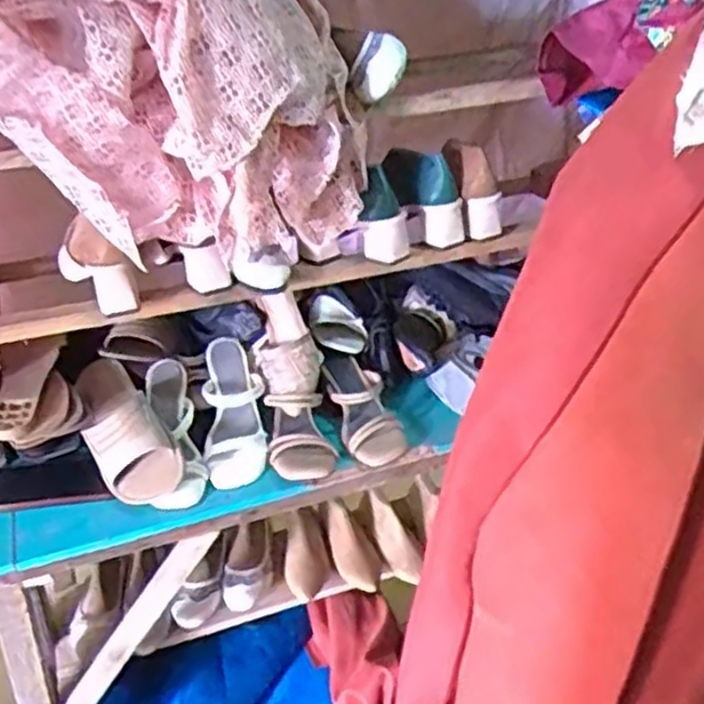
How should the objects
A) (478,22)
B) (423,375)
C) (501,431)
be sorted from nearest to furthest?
(501,431) → (423,375) → (478,22)

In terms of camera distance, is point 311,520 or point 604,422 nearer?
point 604,422

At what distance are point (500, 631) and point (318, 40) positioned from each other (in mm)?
837

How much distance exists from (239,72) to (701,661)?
0.824 meters

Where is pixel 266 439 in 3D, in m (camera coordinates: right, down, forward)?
(-0.119, 0.121, 1.096)

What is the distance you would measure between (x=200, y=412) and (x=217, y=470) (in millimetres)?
124

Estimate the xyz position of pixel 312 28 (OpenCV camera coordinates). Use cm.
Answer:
(-4.5, -37.1, 89.3)

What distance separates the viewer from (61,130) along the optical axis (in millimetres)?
777

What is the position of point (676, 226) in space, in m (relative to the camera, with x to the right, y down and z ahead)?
(0.340, -0.132, 0.837)

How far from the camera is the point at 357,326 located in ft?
3.971

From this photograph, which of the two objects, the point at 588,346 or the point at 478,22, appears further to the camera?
the point at 478,22

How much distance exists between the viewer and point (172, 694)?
1.357 m

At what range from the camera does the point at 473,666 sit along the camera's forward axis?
119.5 cm

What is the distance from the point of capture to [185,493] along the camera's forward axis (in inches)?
40.35

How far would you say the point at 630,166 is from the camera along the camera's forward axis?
0.859 meters

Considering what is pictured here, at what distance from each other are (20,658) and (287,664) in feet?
1.702

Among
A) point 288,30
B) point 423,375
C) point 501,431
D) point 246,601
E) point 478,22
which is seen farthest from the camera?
point 478,22

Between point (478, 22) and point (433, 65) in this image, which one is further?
point (478, 22)

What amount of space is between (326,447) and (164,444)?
0.222 meters

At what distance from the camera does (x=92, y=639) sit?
1.240 metres

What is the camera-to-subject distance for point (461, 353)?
1171mm

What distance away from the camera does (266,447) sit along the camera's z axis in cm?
108.7

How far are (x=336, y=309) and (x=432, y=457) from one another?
26.7 cm
